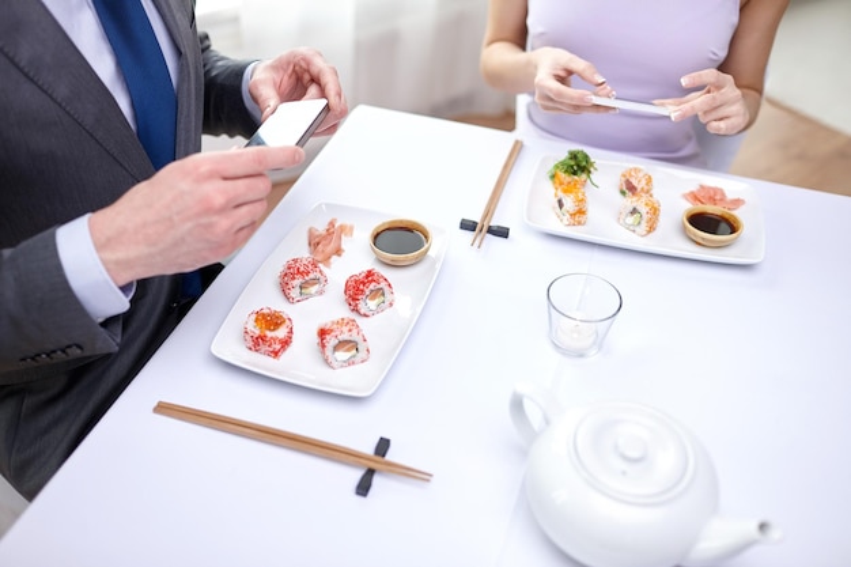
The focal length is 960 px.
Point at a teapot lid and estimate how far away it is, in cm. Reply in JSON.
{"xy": [632, 453], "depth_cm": 68.0}
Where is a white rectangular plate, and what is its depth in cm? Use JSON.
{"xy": [669, 212], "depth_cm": 103.5}
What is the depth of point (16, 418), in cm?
90.7
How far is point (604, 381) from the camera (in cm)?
84.5
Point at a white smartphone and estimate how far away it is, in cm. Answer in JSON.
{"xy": [291, 124], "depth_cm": 91.0}
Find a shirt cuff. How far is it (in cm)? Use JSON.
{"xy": [90, 272], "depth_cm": 77.9}
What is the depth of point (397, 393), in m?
0.831
